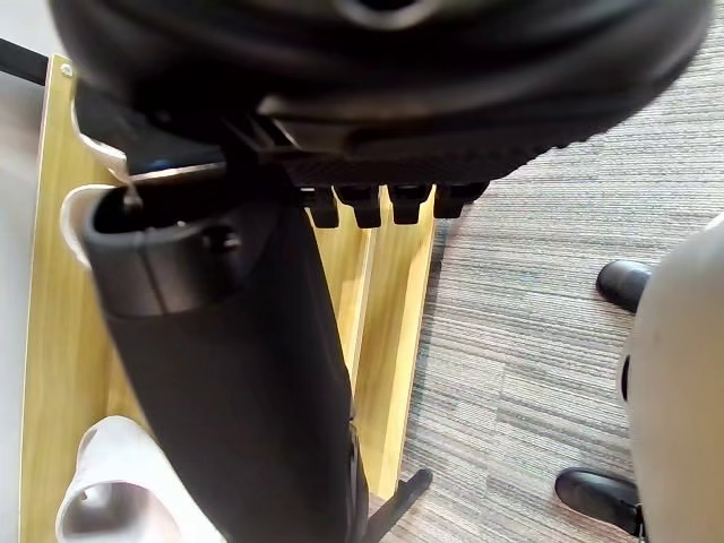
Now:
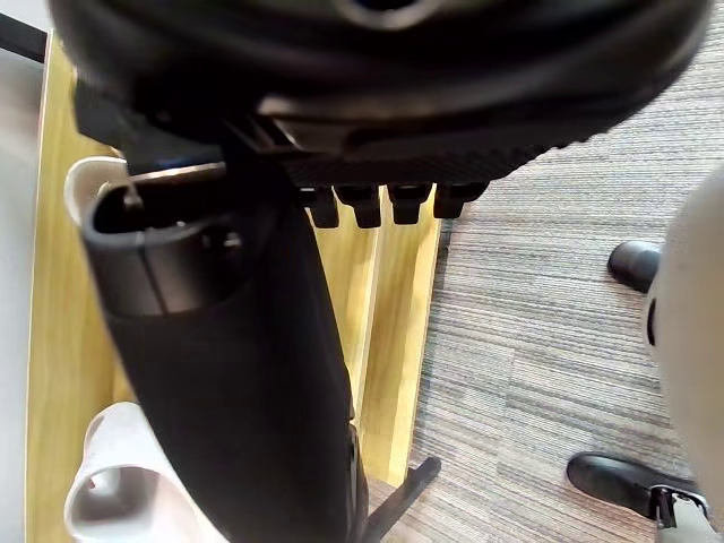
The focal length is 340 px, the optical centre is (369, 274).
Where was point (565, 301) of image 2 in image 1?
[554, 318]
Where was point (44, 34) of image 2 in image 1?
[45, 59]
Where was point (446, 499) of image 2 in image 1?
[436, 511]
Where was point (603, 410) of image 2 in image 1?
[591, 426]
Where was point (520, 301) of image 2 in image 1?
[512, 316]
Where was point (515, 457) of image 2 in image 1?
[505, 471]
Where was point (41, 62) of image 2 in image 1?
[42, 85]
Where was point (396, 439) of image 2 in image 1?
[387, 451]
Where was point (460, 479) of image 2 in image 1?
[451, 491]
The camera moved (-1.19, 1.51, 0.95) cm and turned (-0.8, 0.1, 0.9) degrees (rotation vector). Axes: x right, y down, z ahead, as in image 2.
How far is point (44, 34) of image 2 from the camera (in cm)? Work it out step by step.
Same point in image 1: (45, 59)
Lens distortion: too large to triangulate
Depth by eye: about 29.8 cm
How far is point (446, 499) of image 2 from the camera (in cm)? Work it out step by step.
Same point in image 1: (436, 511)
Lens distortion: small
Without the rotation = (436, 511) rotated by (0.8, -0.1, -0.9) degrees = (438, 503)
Shift in x = 438 - 446 = -8 px, too small to triangulate
Depth by eye: about 63.1 cm
